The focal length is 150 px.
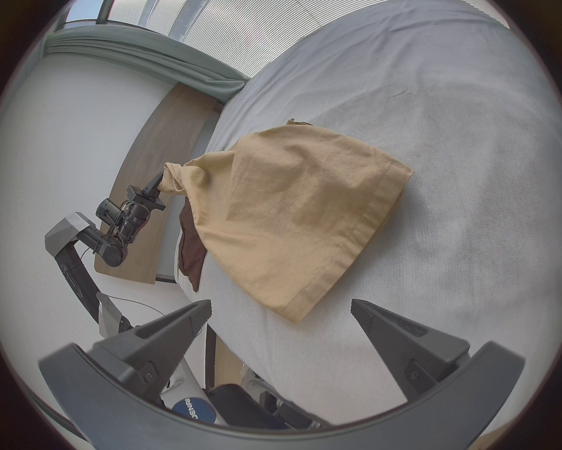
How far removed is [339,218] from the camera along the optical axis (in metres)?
0.150

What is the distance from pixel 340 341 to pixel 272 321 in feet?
0.357

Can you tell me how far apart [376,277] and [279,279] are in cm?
10.2

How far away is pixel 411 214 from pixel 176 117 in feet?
4.536

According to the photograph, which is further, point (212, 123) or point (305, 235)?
point (212, 123)

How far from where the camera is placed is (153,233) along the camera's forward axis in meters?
0.737

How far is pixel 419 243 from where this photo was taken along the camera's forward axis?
112 millimetres

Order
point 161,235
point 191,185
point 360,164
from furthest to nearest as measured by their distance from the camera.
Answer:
point 161,235, point 191,185, point 360,164

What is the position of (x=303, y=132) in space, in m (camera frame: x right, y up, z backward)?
(0.033, 0.134, -0.199)

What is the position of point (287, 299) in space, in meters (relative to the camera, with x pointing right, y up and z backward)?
(0.007, -0.074, -0.141)

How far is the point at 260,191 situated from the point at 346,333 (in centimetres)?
21.1

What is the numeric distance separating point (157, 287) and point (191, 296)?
48.1 cm

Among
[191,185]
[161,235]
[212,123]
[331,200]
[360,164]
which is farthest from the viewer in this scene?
[212,123]

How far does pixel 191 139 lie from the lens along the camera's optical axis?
923 millimetres

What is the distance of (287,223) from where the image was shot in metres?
0.194

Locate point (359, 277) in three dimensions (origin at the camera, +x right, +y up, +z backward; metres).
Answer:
(0.084, -0.056, -0.145)

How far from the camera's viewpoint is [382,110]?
0.517 feet

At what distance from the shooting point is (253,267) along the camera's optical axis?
170 millimetres

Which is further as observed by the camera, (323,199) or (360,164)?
(323,199)

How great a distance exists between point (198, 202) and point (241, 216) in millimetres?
80

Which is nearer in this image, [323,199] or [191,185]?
[323,199]

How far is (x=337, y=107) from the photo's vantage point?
218mm

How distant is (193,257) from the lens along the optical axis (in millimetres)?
473
